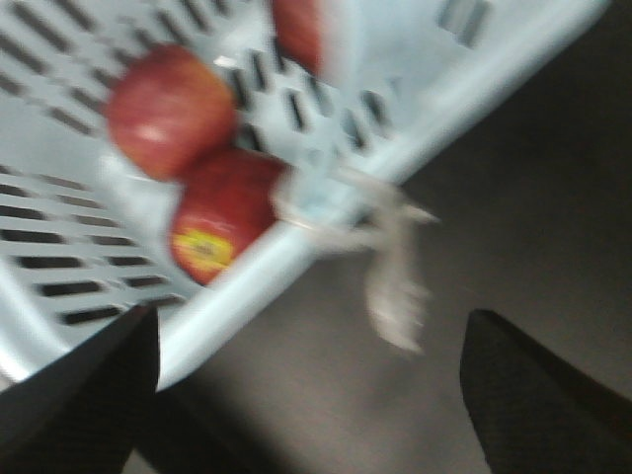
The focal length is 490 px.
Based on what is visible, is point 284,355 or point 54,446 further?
point 284,355

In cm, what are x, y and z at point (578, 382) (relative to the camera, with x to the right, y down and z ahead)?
(4.5, 2.8, 8.7)

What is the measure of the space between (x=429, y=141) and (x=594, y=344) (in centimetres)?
17.9

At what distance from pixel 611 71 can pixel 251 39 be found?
0.757ft

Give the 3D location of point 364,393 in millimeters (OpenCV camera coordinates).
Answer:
(28, 105, 299)

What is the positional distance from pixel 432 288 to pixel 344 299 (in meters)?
0.06

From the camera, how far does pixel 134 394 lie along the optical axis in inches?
4.09

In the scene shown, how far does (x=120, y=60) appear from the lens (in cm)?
27.5

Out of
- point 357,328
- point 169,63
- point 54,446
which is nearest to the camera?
point 54,446

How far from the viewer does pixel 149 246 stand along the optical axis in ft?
1.00

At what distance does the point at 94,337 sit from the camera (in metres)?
0.10

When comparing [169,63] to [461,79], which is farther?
[169,63]

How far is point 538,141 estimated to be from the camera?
31.0 centimetres

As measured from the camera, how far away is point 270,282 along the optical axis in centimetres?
19.2

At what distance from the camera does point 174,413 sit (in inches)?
11.82

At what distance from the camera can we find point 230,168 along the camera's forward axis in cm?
27.3

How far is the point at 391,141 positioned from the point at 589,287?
0.18 m

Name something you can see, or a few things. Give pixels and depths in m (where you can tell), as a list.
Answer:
- apple [223, 213]: 0.258 m
- clear film [394, 266]
